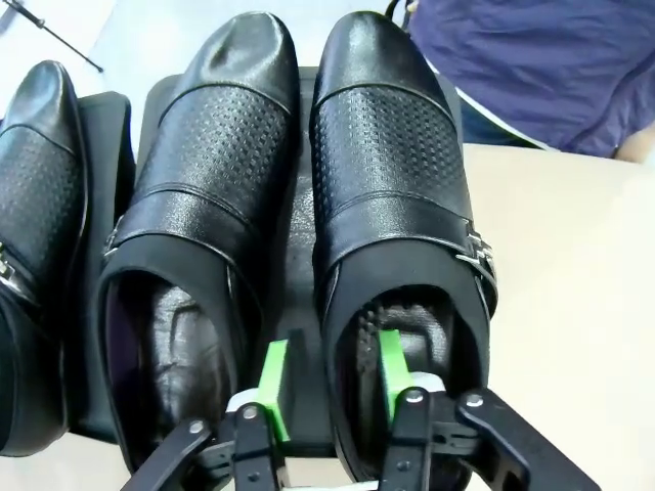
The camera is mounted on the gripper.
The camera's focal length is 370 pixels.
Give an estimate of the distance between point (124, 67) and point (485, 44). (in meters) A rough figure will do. 1.85 m.
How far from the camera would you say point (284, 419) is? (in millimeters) 105 mm.
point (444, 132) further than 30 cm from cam No.
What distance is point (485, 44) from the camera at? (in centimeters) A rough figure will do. 30 cm.
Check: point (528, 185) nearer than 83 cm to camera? Yes.
